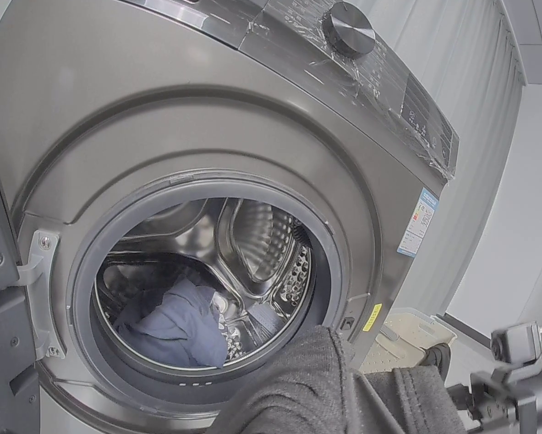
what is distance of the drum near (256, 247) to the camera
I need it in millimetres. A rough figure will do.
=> ~594 mm
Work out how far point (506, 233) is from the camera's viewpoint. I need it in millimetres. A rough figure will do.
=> ~1524 mm
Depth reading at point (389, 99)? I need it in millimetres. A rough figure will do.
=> ~243 mm
